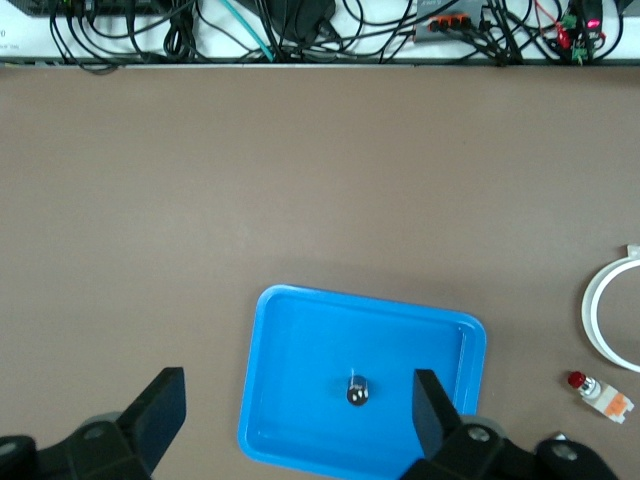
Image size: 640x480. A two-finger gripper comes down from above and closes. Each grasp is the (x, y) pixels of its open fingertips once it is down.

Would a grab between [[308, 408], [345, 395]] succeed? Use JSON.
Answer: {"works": false, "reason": "finger_hits_object"}

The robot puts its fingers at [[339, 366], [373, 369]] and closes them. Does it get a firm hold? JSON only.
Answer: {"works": false, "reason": "misses"}

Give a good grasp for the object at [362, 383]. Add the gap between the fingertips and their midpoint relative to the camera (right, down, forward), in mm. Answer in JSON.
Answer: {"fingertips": [[340, 389], [374, 389]], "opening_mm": 50, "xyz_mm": [50, 213, 569]}

